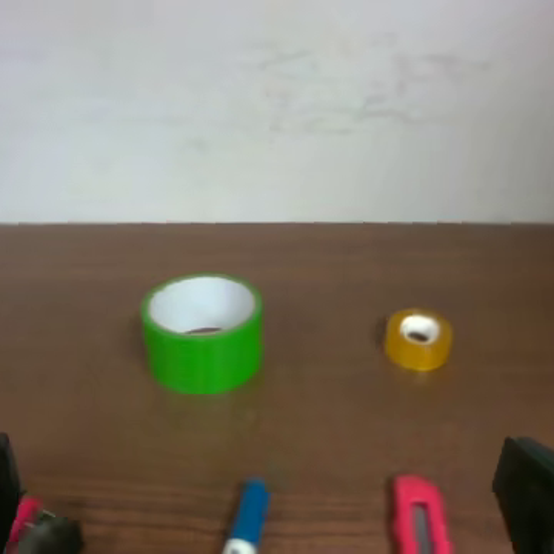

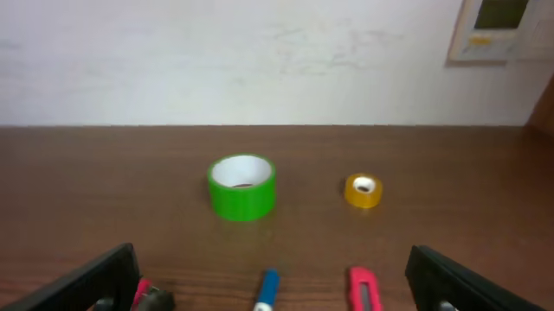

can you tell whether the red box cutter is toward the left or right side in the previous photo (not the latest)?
Right.
